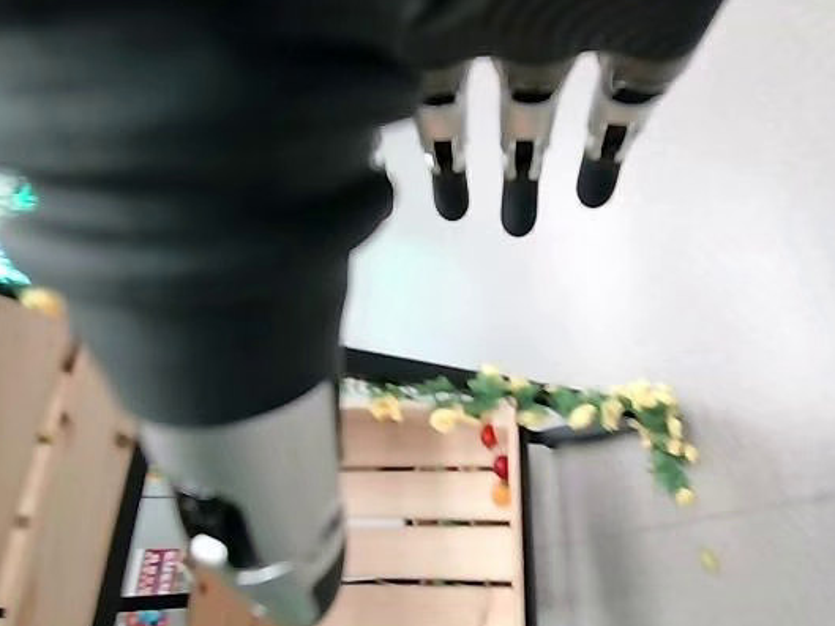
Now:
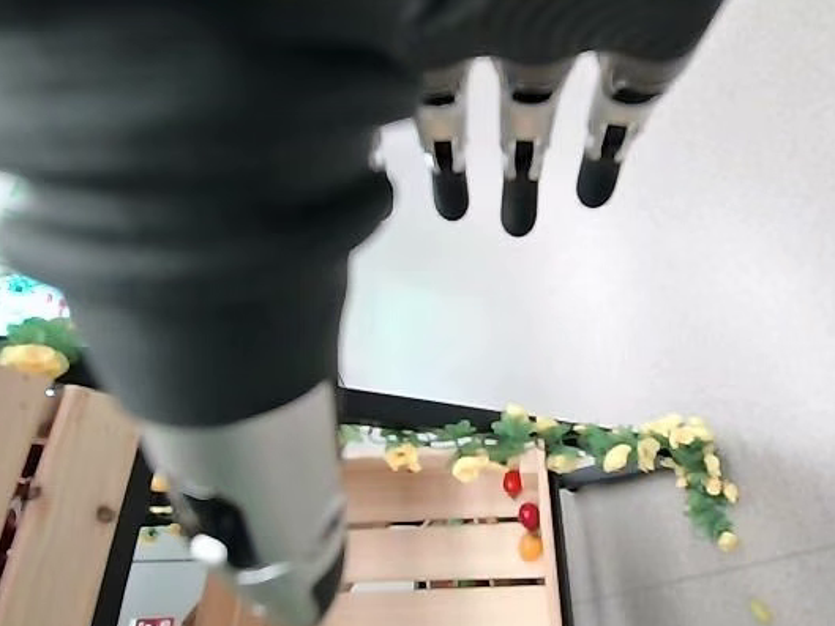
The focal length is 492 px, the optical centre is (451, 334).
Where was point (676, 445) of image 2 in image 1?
[640, 408]
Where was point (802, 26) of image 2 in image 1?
[798, 5]
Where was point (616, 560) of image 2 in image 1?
[586, 513]
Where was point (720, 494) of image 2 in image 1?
[681, 454]
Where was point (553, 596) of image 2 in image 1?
[516, 537]
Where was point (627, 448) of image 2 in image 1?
[592, 408]
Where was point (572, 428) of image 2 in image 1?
[542, 388]
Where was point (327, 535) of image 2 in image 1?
on the gripper
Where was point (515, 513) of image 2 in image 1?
[490, 463]
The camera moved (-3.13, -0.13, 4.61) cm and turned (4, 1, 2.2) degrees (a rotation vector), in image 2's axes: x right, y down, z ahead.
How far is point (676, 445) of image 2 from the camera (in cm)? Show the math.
In image 1: (640, 408)
Lens distortion: small
Corrected for the turn = (640, 408) rotated by (-4, -1, -2.2) degrees = (636, 436)
Shift in x = 636 - 676 = -40 px
Pixels from centre = 636 - 451 = 185 px
Depth = (focal length * move right - pixels from centre * move ahead) / shift = (492 * (-3.13) - 185 * 4.61) / (-40) = (-1539.96 - 852.85) / (-40) = -2392.81 / (-40) = 59.8 cm
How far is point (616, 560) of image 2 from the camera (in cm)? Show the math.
In image 1: (586, 513)
Lens distortion: small
Corrected for the turn = (586, 513) rotated by (-4, -1, -2.2) degrees = (588, 547)
Shift in x = 588 - 616 = -28 px
Pixels from centre = 588 - 451 = 137 px
Depth = (focal length * move right - pixels from centre * move ahead) / shift = (492 * (-3.13) - 137 * 4.61) / (-28) = (-1539.96 - 631.57) / (-28) = -2171.53 / (-28) = 77.6 cm
